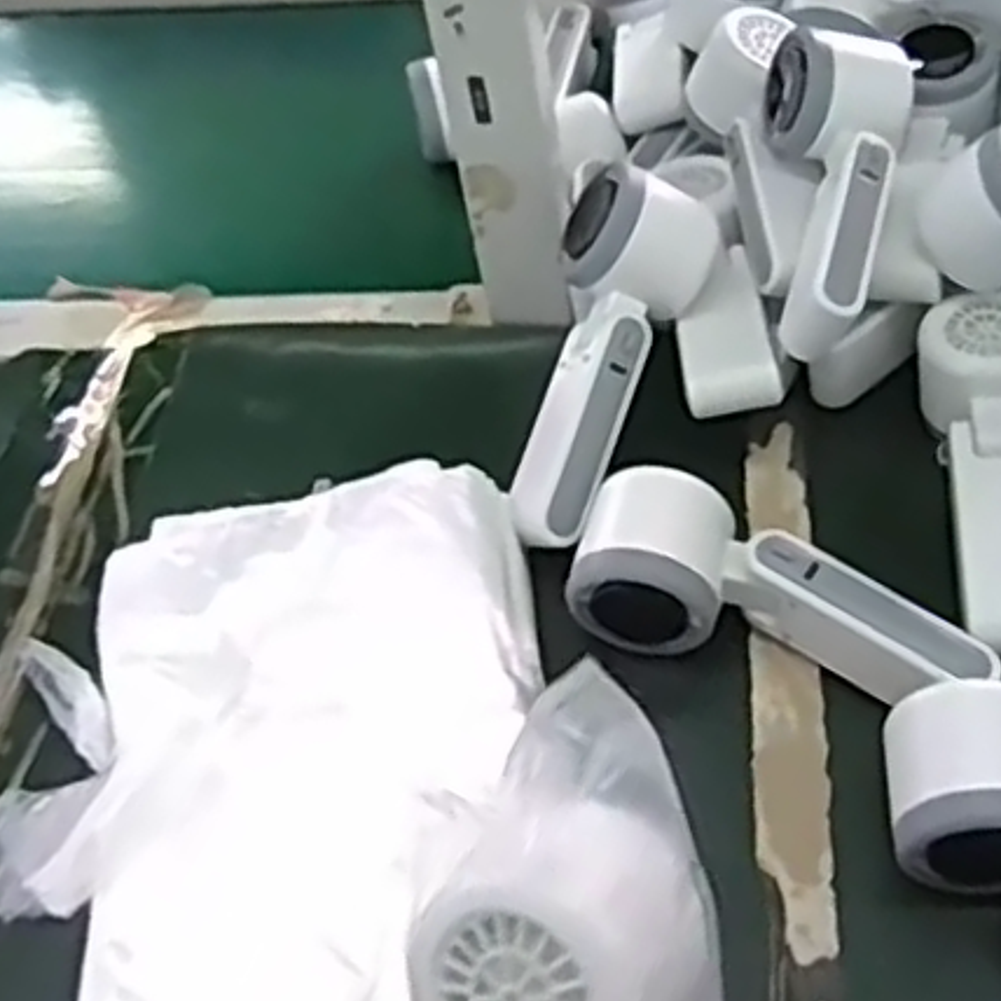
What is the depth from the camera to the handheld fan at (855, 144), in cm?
58.3
